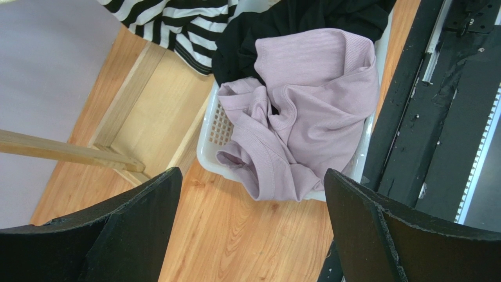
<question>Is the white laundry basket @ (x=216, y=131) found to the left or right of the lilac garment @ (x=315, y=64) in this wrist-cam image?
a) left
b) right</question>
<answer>a</answer>
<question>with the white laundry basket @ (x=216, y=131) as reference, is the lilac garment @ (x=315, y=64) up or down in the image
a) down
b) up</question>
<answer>b</answer>
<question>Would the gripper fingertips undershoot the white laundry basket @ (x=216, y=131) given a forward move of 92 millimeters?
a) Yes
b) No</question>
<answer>a</answer>
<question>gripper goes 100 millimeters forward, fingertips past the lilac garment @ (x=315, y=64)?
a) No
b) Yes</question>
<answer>a</answer>
